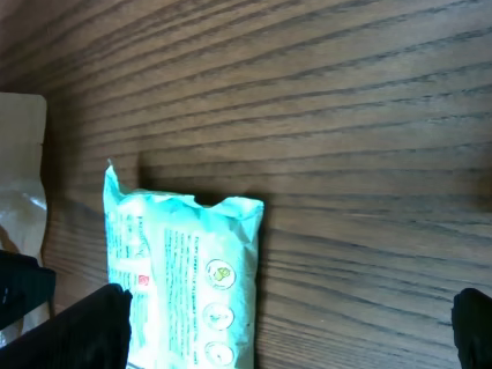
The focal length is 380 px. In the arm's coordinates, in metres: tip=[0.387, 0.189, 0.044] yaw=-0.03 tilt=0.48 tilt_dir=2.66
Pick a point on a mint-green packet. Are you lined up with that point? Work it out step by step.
Mint-green packet: pixel (183, 244)
Spot straight below the gripper: (360, 234)
Error right in the image ~ -0.067 m
Error up in the image ~ -0.009 m
Image right, in the arm's axes = (cos(yaw), sin(yaw)) = (cos(-0.03), sin(-0.03)) = (1.000, -0.030)
Image up, in the arm's axes = (-sin(yaw), cos(yaw)) = (0.030, 1.000)
Move = error right * image right + error up * image up = -0.067 * (1.000, -0.030) + (-0.009) * (0.030, 1.000) = (-0.067, -0.007) m
Goal = tip + move = (0.387, 0.189) + (-0.067, -0.007) = (0.320, 0.182) m
Distance to move = sqrt((-0.067)**2 + (-0.007)**2) = 0.067 m
Lined up (within 0.02 m)? 0.067 >= 0.02, so no
